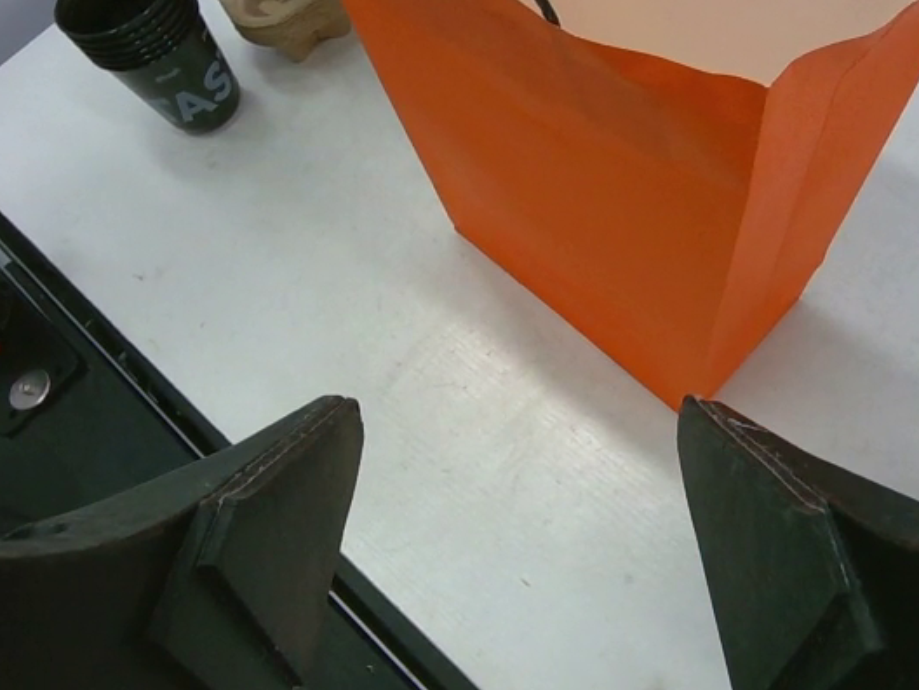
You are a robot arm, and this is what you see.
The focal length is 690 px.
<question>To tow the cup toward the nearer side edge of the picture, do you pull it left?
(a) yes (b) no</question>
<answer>(a)</answer>
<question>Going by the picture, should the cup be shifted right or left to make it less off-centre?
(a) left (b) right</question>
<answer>(b)</answer>
